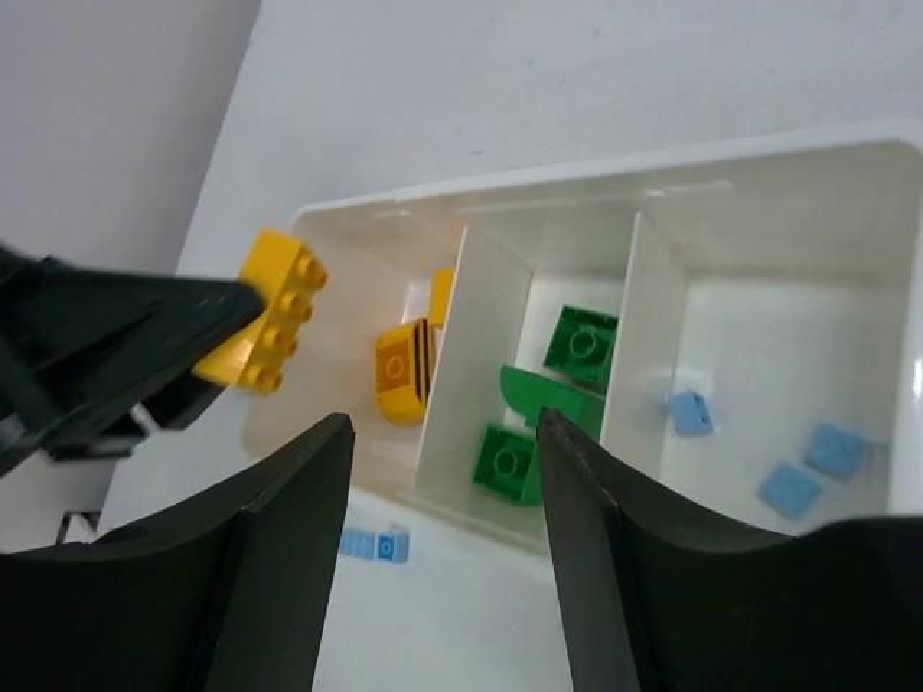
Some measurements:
Question: Tell me the sideways offset of the light blue lego at (789, 490) relative to the end effector.
Options: 127 mm left | 127 mm right
Answer: 127 mm right

Question: Is the green lego at (581, 346) found on the right side of the jaws from the camera's view?
Options: No | Yes
Answer: Yes

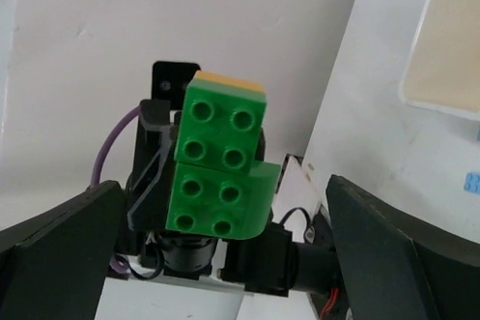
Question: Tell me the sideways offset of the green brick at (214, 203) relative to the end effector.
Answer: 4 mm left

